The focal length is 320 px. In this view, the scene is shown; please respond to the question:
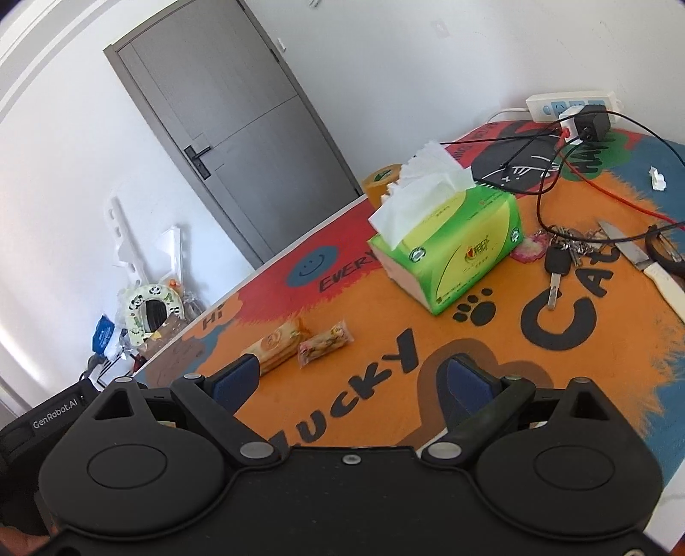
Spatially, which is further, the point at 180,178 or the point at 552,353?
the point at 180,178

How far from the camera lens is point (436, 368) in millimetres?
248

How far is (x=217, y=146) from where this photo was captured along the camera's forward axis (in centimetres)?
160.5

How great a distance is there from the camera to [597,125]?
1.036 ft

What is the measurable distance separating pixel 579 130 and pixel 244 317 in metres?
0.591

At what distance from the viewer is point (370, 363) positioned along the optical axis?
0.944ft

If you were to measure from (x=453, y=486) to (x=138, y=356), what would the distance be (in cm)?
209.6

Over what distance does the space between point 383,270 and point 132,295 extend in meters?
1.562

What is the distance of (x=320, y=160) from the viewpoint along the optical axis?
185.5 cm

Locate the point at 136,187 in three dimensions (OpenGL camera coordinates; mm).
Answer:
(-1247, 559, -1500)

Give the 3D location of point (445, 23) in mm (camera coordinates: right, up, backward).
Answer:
(215, 594, -531)

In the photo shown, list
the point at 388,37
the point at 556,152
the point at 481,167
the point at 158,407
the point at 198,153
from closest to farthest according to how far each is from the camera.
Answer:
the point at 158,407
the point at 556,152
the point at 481,167
the point at 388,37
the point at 198,153

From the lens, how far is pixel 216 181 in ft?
5.515

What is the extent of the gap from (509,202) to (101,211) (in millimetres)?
2054

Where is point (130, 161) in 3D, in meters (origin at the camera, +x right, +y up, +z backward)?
(-1.273, 0.701, -1.431)

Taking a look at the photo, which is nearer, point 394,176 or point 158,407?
point 158,407

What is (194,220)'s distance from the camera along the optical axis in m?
1.713

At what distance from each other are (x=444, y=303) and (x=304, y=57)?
1.543 metres

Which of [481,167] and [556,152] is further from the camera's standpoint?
[481,167]

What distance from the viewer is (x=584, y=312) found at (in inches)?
8.10

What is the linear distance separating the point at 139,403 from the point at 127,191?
6.478 feet

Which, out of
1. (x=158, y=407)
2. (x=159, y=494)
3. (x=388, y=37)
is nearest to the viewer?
(x=159, y=494)

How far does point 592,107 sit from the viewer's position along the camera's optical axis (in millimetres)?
322
